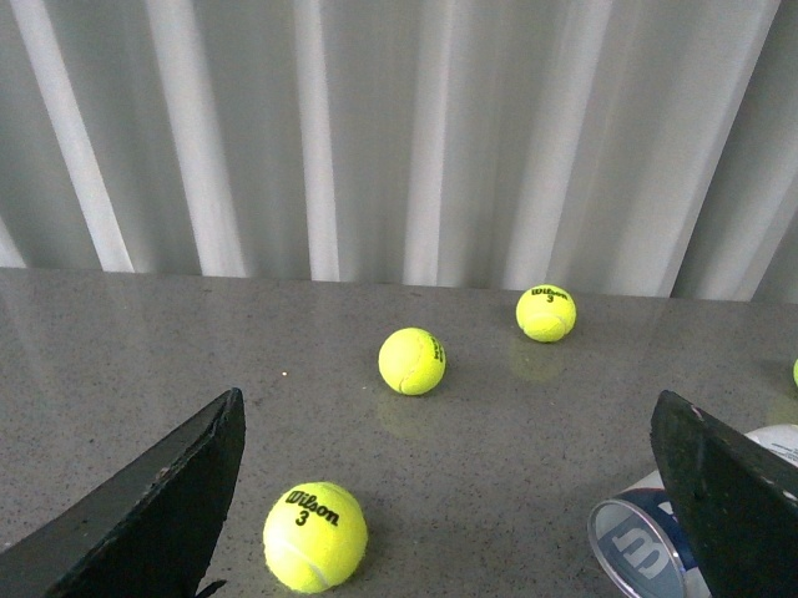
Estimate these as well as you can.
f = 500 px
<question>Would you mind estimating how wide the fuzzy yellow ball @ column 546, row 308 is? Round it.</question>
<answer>7cm</answer>
